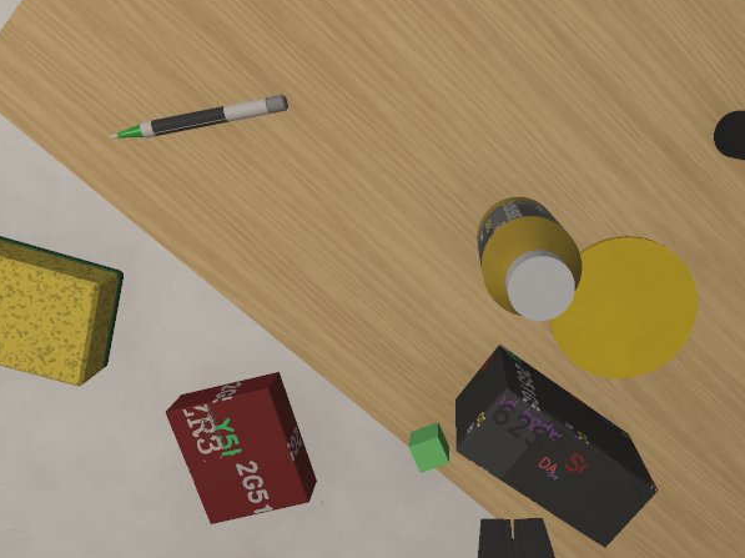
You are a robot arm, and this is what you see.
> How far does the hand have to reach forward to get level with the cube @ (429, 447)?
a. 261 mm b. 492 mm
a
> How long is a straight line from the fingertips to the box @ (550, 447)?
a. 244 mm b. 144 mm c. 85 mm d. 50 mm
a
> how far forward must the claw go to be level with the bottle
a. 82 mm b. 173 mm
b
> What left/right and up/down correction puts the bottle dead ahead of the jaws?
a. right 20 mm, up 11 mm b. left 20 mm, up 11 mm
a
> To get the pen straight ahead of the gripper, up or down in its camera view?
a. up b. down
a
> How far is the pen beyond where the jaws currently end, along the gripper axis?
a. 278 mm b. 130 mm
a
